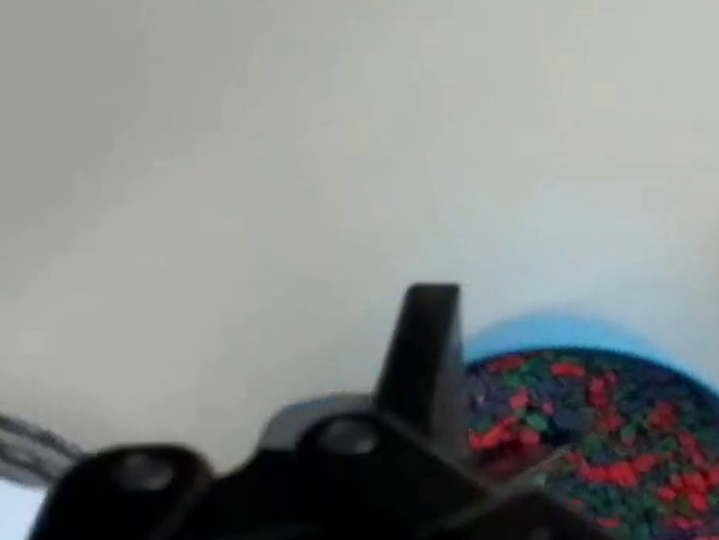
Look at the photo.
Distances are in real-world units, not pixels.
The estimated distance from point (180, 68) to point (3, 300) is 126 mm.
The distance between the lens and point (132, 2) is 409 mm.
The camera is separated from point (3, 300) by 477 mm.
